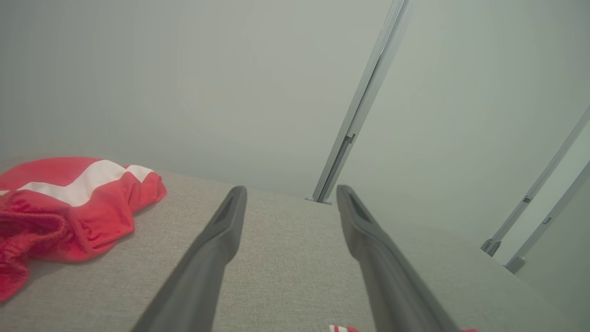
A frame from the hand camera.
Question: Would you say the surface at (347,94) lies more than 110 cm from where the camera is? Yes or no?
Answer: no

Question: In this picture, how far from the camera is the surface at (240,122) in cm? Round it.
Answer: 66

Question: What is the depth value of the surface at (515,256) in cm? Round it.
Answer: 97

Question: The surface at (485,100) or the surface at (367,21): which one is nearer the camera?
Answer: surface at (367,21)

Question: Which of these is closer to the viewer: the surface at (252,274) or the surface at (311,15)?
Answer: surface at (252,274)

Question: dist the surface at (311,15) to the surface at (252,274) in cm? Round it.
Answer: 63

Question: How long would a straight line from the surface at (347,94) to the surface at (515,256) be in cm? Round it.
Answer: 107

